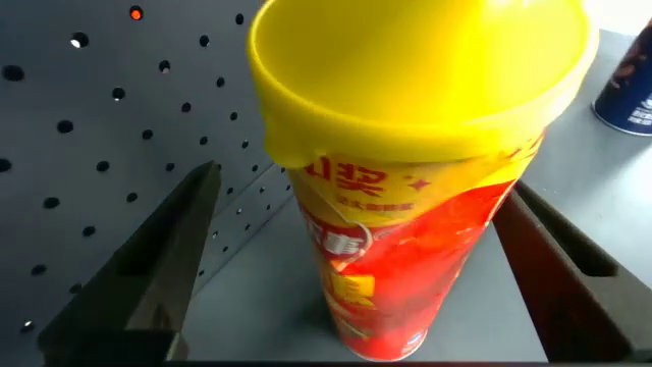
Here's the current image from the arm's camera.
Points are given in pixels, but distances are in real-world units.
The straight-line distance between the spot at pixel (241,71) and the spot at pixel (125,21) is 67 millimeters.
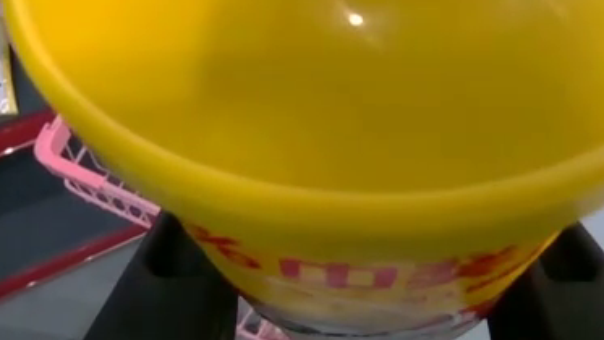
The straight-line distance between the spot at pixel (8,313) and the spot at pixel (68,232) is 218 millimeters.
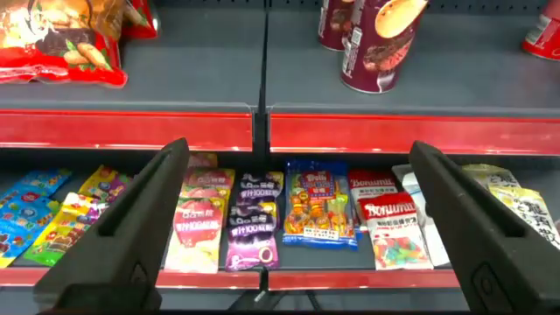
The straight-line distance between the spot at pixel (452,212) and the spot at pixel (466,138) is 251 millimeters.
